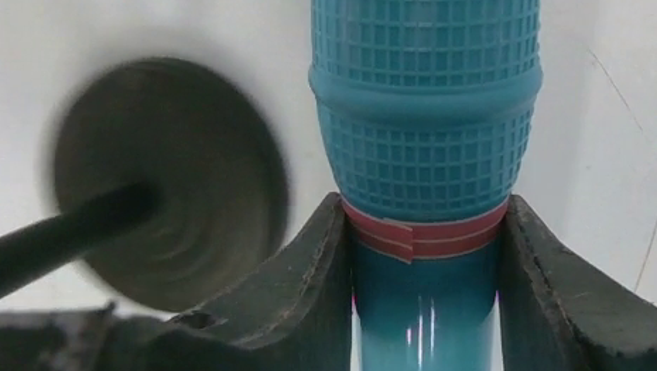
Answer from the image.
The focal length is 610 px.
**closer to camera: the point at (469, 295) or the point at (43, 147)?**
the point at (469, 295)

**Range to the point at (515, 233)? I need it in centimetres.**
~11.3 centimetres

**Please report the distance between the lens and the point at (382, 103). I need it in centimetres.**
~10.1 centimetres

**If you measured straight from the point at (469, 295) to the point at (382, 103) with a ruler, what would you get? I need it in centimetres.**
~4.6 centimetres

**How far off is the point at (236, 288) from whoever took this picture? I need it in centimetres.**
~9.2 centimetres

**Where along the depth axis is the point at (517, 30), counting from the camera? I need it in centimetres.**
~9.8 centimetres

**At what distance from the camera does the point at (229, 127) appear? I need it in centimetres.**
~24.9 centimetres

